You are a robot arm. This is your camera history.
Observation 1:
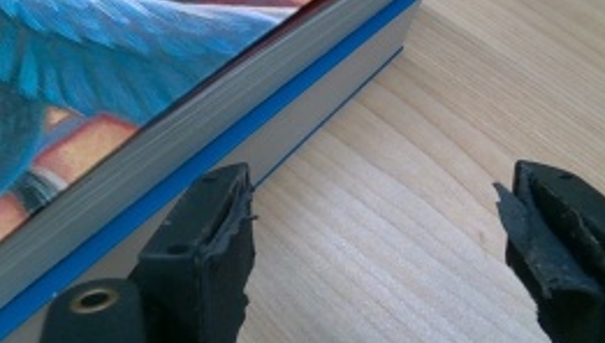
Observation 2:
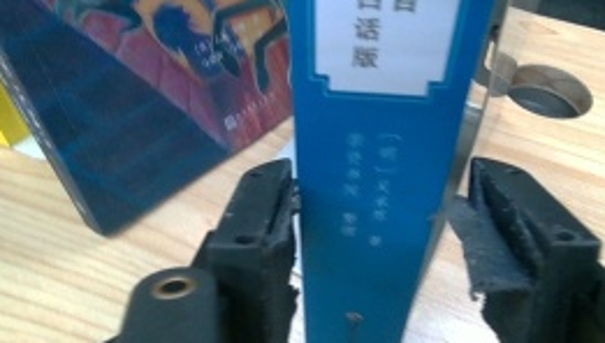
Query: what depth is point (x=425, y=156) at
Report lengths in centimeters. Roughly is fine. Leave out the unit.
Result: 8
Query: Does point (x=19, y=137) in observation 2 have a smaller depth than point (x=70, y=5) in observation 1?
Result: No
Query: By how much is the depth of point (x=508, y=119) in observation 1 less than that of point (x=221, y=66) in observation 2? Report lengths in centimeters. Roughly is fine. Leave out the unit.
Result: 3
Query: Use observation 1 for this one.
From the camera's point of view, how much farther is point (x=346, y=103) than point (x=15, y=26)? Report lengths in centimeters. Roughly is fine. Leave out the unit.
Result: 6
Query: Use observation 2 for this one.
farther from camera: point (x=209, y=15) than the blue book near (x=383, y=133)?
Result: Yes
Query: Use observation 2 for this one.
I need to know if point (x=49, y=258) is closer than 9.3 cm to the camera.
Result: No
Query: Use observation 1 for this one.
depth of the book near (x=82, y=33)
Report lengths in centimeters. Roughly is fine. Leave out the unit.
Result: 12
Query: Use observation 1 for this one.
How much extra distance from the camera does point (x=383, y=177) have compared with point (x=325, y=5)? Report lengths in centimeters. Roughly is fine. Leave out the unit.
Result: 4
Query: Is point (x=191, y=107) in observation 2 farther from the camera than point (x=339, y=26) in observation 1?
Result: Yes
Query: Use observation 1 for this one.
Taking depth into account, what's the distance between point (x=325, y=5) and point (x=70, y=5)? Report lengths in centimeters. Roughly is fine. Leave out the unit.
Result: 6
